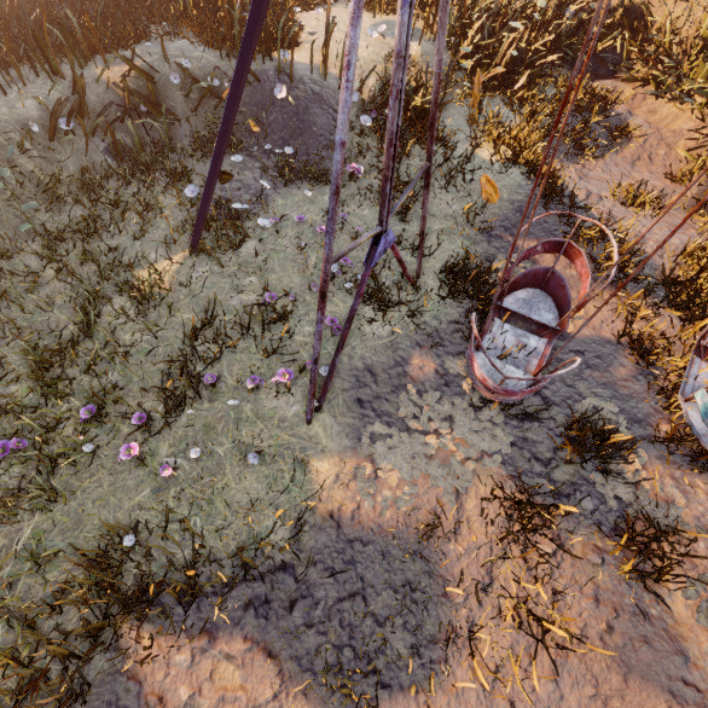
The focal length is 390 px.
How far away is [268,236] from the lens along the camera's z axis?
6.80 m

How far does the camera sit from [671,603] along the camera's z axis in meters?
3.90

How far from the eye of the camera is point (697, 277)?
20.2 ft

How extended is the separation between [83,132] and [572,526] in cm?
982

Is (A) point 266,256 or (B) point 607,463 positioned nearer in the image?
(B) point 607,463

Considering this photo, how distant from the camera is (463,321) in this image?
5.97 m

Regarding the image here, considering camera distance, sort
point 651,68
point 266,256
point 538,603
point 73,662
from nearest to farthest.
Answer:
1. point 73,662
2. point 538,603
3. point 266,256
4. point 651,68

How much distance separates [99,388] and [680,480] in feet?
23.8

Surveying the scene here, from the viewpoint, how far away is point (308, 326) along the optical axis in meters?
5.60

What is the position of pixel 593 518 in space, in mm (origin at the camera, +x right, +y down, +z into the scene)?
(2724, 1875, 4329)

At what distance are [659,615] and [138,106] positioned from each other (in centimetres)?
1206

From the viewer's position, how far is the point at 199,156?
8.36m

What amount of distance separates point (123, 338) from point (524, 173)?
7.63m

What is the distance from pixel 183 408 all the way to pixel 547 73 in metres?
12.9

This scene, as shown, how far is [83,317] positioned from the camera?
17.5 feet

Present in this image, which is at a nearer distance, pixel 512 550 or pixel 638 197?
pixel 512 550

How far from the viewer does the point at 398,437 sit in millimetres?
4697

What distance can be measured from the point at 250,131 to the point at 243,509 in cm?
802

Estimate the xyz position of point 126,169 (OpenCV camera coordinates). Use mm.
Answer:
(-4408, -3562, 7597)

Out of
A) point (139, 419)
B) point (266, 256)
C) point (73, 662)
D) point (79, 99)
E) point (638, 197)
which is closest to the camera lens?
point (73, 662)

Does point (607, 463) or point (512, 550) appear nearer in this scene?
point (512, 550)

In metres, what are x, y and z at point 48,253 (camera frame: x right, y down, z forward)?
(-4.68, -1.54, 6.01)

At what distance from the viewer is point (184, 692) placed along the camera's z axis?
10.5ft
